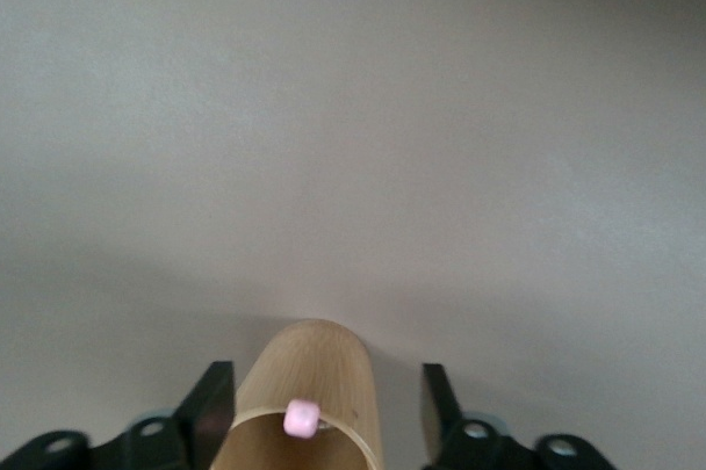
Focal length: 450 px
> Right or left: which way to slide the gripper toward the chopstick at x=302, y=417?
Left.
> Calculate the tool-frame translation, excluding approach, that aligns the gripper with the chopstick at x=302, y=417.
12 mm left and 21 mm down.
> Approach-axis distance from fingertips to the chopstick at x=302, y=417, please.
About 13 mm.
